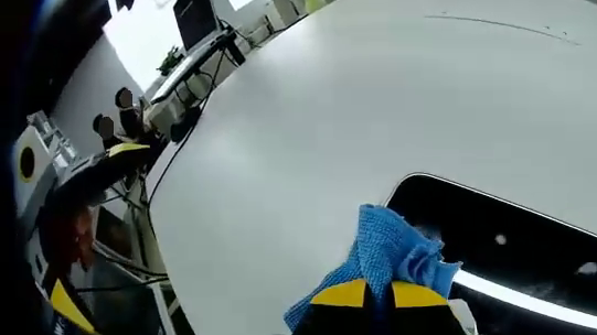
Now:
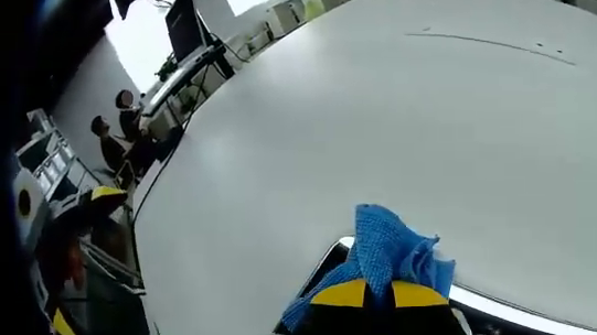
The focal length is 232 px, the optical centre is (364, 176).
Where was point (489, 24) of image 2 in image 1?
[497, 9]
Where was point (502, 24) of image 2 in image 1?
[509, 9]
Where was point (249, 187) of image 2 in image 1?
[290, 146]
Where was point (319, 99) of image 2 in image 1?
[350, 69]
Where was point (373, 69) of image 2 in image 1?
[398, 45]
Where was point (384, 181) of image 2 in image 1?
[429, 129]
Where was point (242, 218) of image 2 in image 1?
[285, 174]
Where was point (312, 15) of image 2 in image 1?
[313, 8]
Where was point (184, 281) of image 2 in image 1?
[217, 247]
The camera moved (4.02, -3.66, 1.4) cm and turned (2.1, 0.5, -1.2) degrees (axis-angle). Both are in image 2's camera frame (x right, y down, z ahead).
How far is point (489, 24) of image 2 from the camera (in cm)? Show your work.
In image 1: (497, 9)
Lens distortion: too large to triangulate
Depth by eye ≈ 33.0 cm
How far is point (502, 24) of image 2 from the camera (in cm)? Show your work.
In image 1: (509, 9)
Lens distortion: too large to triangulate
Depth by eye ≈ 32.3 cm
